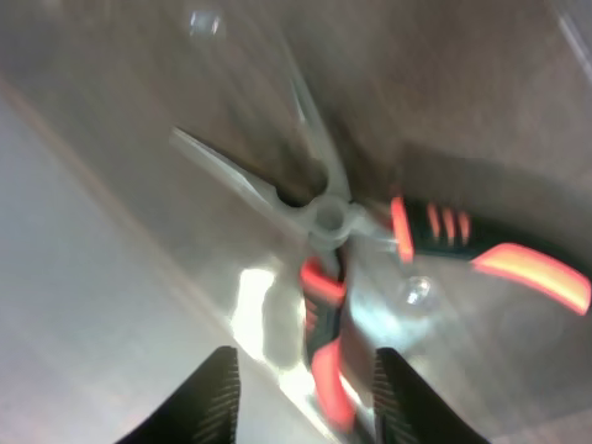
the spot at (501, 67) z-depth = 12 centimetres
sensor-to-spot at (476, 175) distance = 13 centimetres
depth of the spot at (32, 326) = 21 centimetres
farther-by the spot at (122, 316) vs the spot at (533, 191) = 7 centimetres
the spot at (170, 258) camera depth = 17 centimetres
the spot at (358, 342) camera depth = 17 centimetres
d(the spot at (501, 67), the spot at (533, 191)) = 4 centimetres
